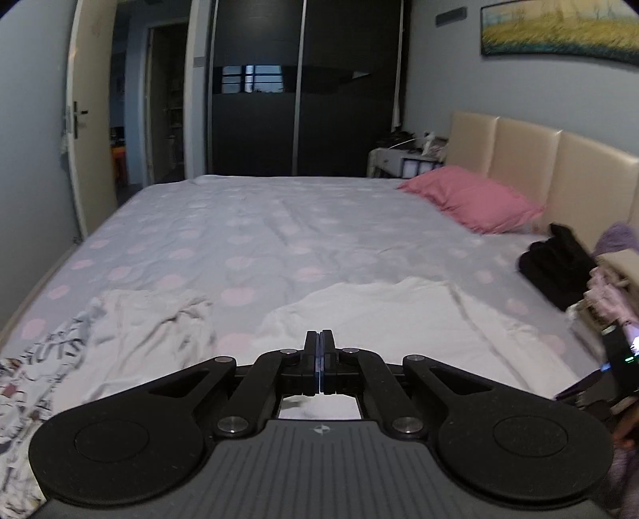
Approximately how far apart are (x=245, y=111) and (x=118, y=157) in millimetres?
1662

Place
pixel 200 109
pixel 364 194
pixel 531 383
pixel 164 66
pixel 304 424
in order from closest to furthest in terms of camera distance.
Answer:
pixel 304 424 → pixel 531 383 → pixel 364 194 → pixel 200 109 → pixel 164 66

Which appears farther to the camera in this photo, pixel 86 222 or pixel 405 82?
pixel 405 82

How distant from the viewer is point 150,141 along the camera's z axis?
2.39 metres

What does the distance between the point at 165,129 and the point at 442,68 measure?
2.80 metres

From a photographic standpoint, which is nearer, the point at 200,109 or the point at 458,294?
the point at 458,294

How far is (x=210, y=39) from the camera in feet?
5.21

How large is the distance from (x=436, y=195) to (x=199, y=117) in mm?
1686

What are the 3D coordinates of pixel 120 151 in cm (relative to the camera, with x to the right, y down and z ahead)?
(-212.7, -115.2, 235.4)

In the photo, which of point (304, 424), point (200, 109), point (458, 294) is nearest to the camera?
point (304, 424)

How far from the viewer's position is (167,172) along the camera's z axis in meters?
2.76

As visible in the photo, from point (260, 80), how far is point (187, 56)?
60.5 cm

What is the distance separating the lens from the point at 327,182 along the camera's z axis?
1.48 metres

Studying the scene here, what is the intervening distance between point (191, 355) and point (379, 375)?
1.268ft

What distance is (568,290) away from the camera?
0.59m

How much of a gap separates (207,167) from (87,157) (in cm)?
94.8

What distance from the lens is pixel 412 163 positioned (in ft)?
5.77

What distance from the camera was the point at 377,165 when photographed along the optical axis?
82.09 inches

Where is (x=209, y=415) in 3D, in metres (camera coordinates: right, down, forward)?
(-0.032, 0.043, 0.070)

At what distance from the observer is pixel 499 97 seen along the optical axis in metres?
1.26

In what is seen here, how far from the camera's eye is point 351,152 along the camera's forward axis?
226.2cm

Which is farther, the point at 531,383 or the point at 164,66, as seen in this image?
the point at 164,66

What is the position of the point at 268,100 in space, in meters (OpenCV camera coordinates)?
(-0.421, -1.209, 1.932)
